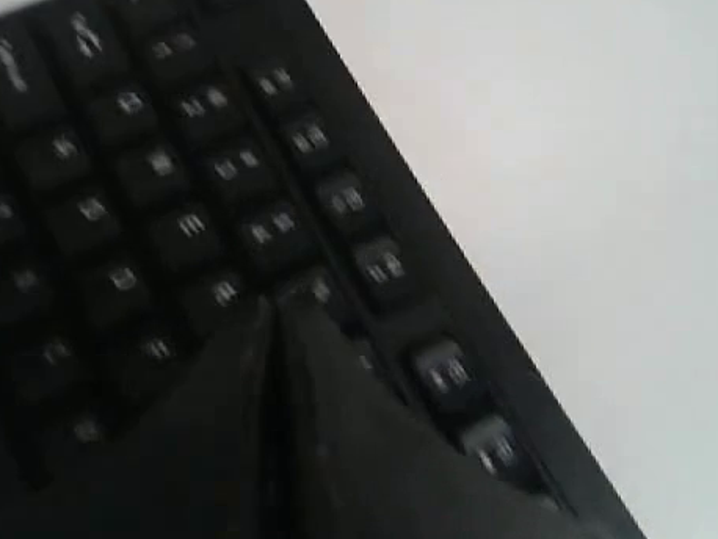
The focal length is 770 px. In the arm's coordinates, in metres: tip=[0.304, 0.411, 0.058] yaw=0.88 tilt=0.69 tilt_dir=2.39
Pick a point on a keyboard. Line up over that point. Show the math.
Keyboard: pixel (22, 209)
Spot straight below the gripper: (250, 408)
Offset right in the picture ≈ -0.053 m
Offset up in the picture ≈ 0.043 m
Picture right, in the arm's axes = (cos(yaw), sin(yaw)) = (cos(0.88), sin(0.88)) = (0.637, 0.771)
Picture up, in the arm's axes = (-sin(yaw), cos(yaw)) = (-0.771, 0.637)
Move = offset right * picture right + offset up * picture up = -0.053 * (0.637, 0.771) + 0.043 * (-0.771, 0.637) = (-0.067, -0.013) m
New position = tip + move = (0.304, 0.411) + (-0.067, -0.013) = (0.237, 0.398) m
Distance to move = sqrt((-0.067)^2 + (-0.013)^2) = 0.068 m
Lined up before the move (within 0.02 m)? 0.068 >= 0.02, so no
